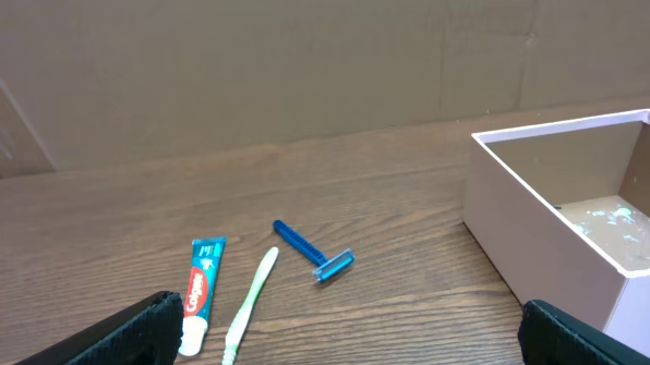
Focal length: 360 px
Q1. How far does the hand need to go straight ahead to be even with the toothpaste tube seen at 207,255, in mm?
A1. Approximately 219 millimetres.

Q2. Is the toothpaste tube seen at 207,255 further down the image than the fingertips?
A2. No.

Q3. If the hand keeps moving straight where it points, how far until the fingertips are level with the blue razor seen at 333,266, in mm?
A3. Around 191 millimetres to go.

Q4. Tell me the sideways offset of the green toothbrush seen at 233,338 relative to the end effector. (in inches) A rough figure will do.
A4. Roughly 4 inches left for the green toothbrush seen at 233,338.

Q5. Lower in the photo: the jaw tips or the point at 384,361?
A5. In the photo, the point at 384,361 appears lower than the jaw tips.

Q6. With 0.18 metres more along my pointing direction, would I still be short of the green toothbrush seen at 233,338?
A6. No.

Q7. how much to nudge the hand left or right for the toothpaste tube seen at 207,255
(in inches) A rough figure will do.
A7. It comes to 6 inches left.

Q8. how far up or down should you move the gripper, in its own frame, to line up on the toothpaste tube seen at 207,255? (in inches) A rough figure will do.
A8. The up/down offset of the toothpaste tube seen at 207,255 from the tool axis, in gripper coordinates, is 6 inches down.

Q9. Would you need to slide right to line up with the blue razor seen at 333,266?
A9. No.

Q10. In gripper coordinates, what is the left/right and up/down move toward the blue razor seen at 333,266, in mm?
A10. Aligning the claw with the blue razor seen at 333,266 in gripper coordinates takes 15 millimetres left and 137 millimetres down.

